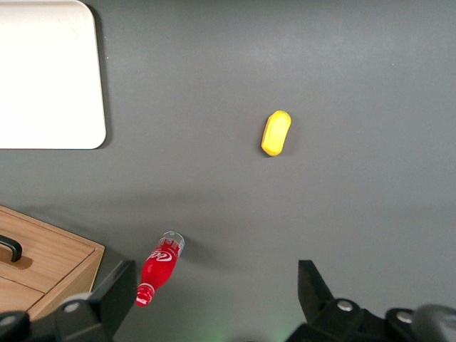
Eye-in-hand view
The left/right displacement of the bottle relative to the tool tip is 4.5 inches left.
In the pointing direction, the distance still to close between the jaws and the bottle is 12.0 inches.
